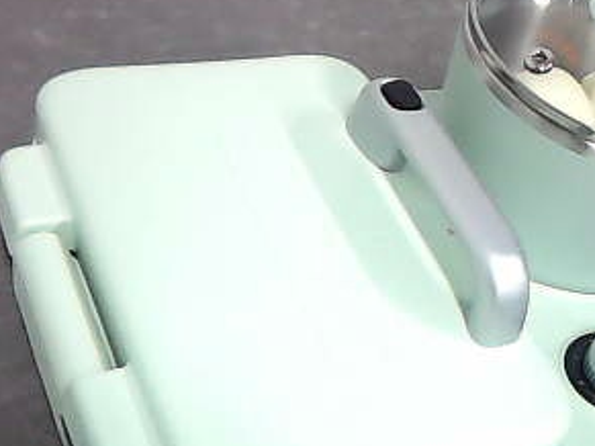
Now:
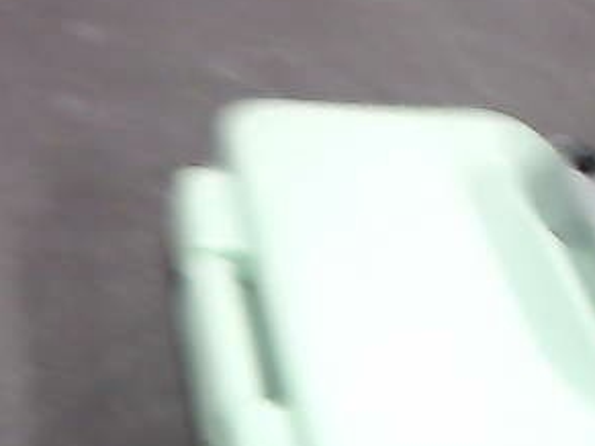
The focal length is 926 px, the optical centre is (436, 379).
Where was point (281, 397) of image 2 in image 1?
[124, 362]
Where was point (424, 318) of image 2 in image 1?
[255, 265]
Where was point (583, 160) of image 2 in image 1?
[391, 93]
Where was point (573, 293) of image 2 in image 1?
[400, 223]
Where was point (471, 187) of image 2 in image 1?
[291, 131]
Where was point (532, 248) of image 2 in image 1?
[357, 184]
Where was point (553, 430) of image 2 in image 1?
[390, 355]
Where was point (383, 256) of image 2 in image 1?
[209, 210]
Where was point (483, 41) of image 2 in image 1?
out of view
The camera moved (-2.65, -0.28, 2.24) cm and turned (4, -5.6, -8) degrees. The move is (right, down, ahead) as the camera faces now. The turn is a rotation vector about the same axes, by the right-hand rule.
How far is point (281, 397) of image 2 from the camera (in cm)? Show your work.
Same point in image 1: (124, 362)
Lens distortion: small
With the camera's turn undone = (124, 362) rotated by (-4, 5.6, 8) degrees = (222, 390)
Disparity in x = 222 - 281 = -59 px
Pixels from centre = 222 - 436 = -214 px
Depth = (focal length · move right - pixels from centre · move ahead) / disparity = (926 · (-2.65) - (-214) · 2.24) / (-59) = (-2453.9 - (-479.36)) / (-59) = -1974.54 / (-59) = 33.5 cm
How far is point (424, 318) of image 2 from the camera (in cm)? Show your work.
Same point in image 1: (255, 265)
Lens distortion: small
With the camera's turn undone = (255, 265) rotated by (-4, 5.6, 8) degrees = (361, 314)
Disparity in x = 361 - 424 = -63 px
Pixels from centre = 361 - 436 = -75 px
Depth = (focal length · move right - pixels from centre · move ahead) / disparity = (926 · (-2.65) - (-75) · 2.24) / (-63) = (-2453.9 - (-168)) / (-63) = -2285.9 / (-63) = 36.3 cm
